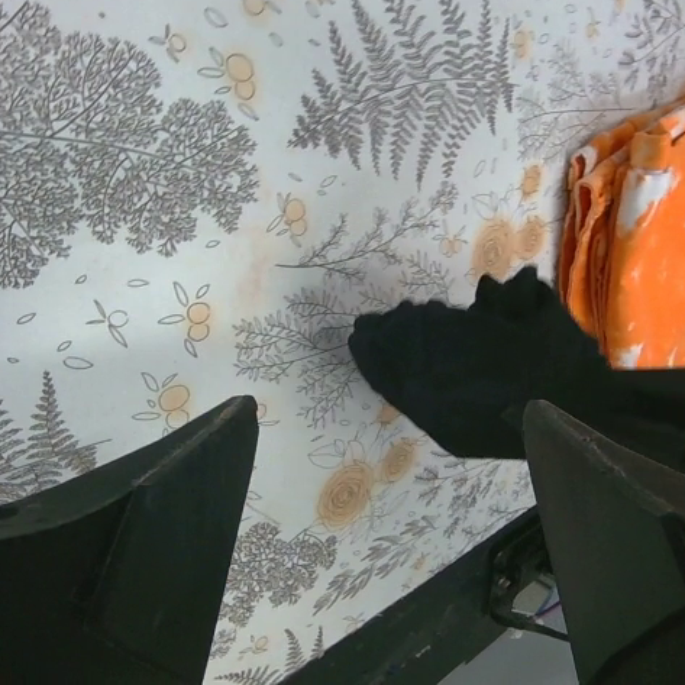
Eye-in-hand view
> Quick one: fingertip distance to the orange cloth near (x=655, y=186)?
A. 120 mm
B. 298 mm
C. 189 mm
B
